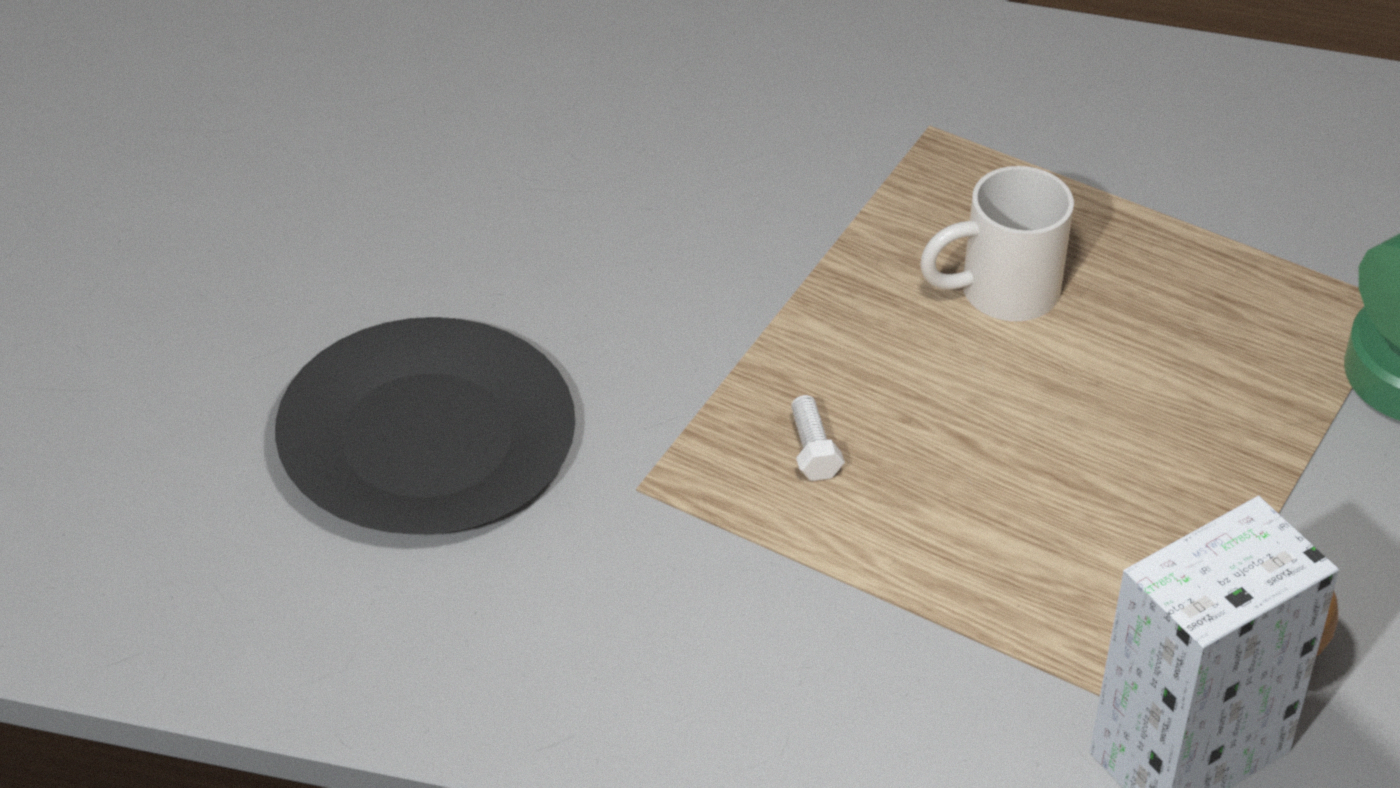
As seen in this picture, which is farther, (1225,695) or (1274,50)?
(1274,50)

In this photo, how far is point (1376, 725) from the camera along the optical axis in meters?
1.652

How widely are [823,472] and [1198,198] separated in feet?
1.252

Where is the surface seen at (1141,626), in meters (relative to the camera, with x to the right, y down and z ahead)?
(0.237, 0.125, 1.526)

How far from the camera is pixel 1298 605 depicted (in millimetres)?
1518

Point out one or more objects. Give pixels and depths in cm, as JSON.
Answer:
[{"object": "box", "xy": [1212, 653], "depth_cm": 149.3}, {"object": "mug", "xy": [1009, 244], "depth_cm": 183.0}]

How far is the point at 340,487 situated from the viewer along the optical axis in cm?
175.4

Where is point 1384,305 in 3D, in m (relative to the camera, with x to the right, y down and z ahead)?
(0.430, -0.056, 1.782)

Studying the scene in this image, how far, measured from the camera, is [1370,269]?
5.836 feet

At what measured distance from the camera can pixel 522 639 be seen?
5.533 feet

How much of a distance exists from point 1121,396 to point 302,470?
52.5 cm

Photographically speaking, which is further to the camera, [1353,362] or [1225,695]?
[1353,362]

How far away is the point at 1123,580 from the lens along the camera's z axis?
59.95 inches

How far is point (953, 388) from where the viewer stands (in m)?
1.834

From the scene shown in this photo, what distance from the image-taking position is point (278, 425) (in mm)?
1783

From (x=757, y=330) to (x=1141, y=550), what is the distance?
30.1 cm

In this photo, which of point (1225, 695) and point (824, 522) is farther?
point (824, 522)

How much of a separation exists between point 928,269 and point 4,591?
61.8 centimetres
